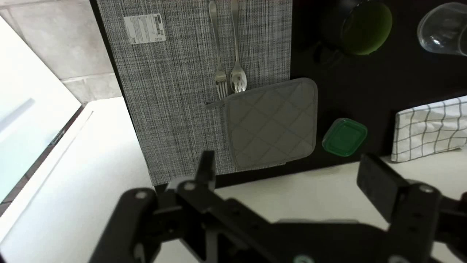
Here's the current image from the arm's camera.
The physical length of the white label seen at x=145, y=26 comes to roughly 0.062 meters.
